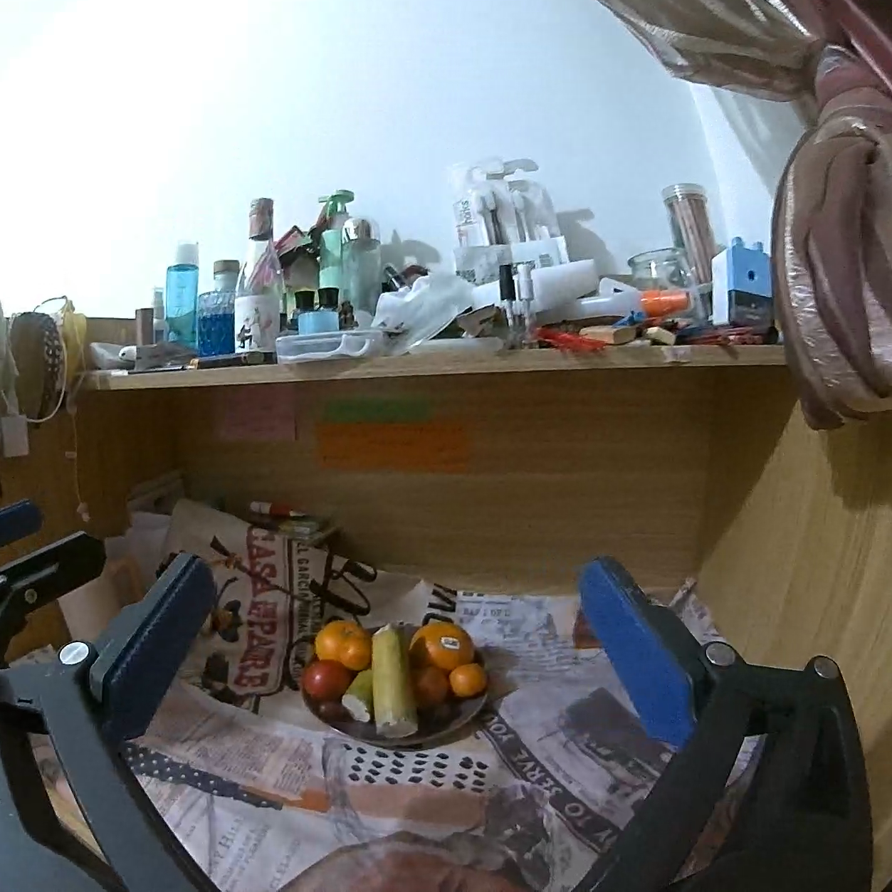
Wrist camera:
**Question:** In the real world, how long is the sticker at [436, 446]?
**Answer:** 203 mm.

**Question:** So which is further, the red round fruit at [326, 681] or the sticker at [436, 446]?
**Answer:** The sticker.

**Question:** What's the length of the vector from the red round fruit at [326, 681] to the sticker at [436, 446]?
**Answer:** 307 mm.

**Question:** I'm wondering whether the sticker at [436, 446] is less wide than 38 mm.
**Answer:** Nope.

